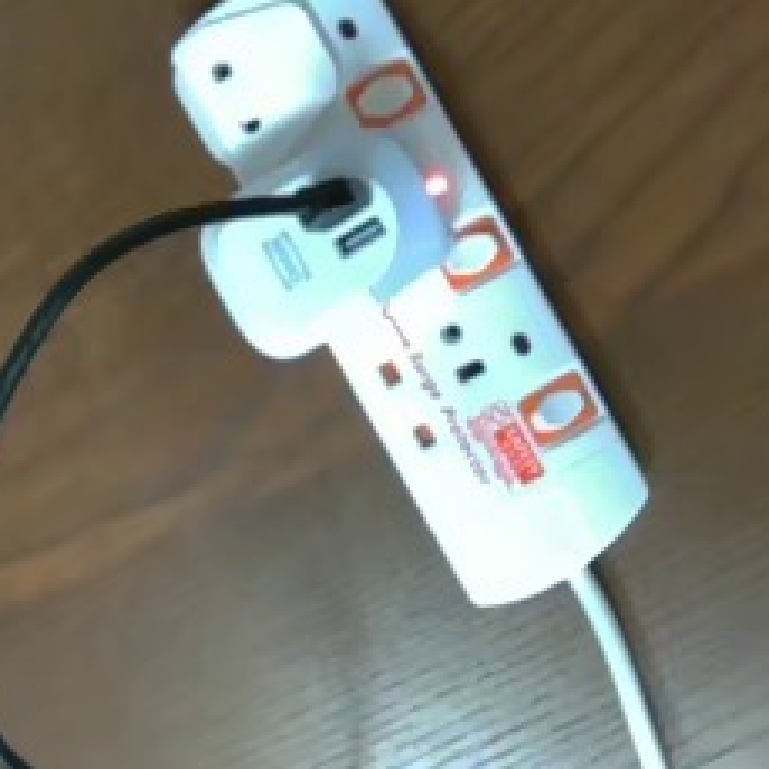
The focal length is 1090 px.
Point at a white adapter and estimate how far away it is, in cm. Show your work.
Position in the image: (408, 290)
Edge pixels: (220, 3), (549, 585)
Size in pixels = sqrt((549 - 220)**2 + (585 - 3)**2) = 669 px
True size ~ 20.6 cm
Distance from the camera = focal length * true size / size in pixels = 1090 * 20.6 / 669 = 33.6 cm
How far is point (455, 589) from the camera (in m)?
0.375
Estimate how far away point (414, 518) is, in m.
0.373
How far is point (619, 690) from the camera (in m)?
0.354
